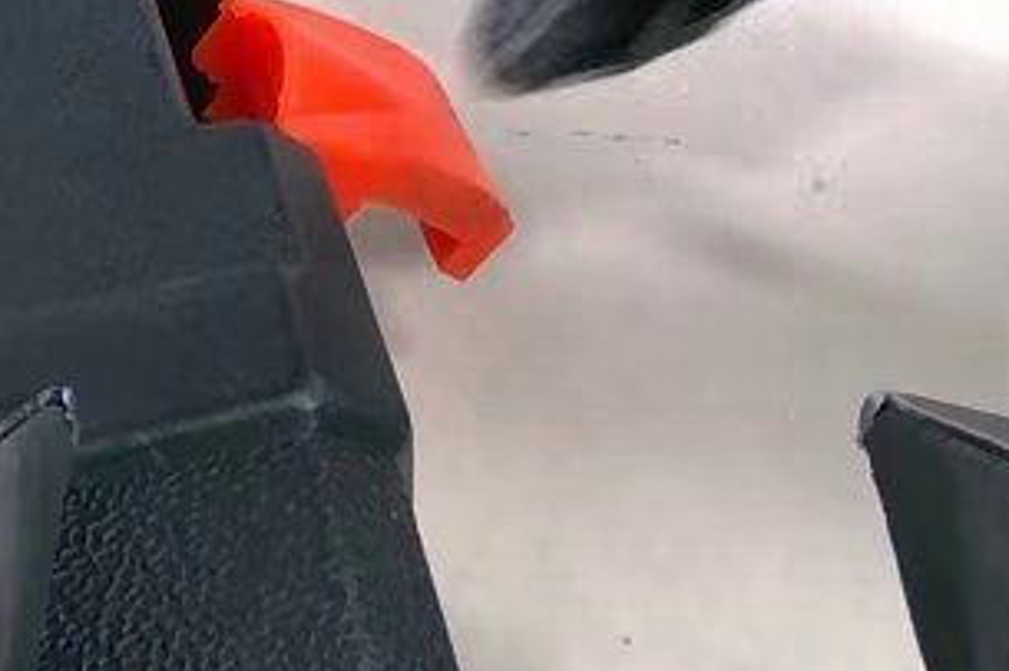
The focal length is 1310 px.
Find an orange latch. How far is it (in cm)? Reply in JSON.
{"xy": [355, 137], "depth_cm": 15.5}
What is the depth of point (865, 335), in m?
0.195
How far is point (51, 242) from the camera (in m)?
0.125
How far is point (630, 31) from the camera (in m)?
0.174
